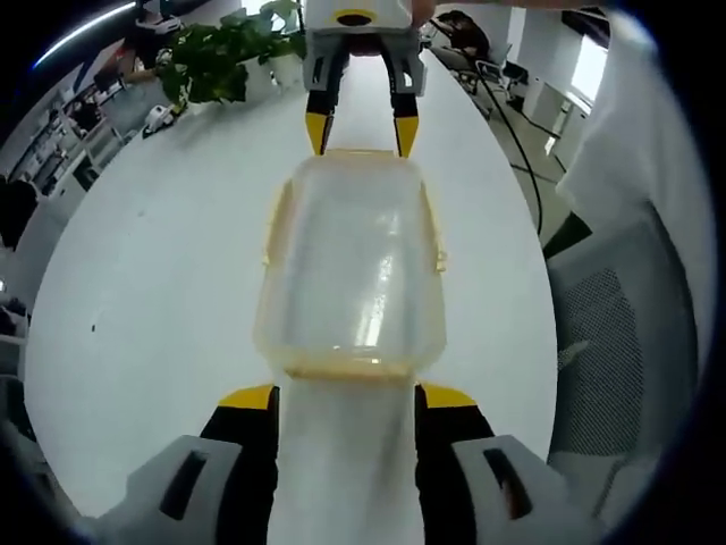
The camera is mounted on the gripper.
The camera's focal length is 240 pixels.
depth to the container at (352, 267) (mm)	225
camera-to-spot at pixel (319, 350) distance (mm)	189
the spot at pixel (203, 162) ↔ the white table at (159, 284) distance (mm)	238
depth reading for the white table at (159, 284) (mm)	218
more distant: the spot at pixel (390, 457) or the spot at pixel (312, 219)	spot at pixel (312, 219)
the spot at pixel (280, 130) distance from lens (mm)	356
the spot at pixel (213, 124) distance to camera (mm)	408
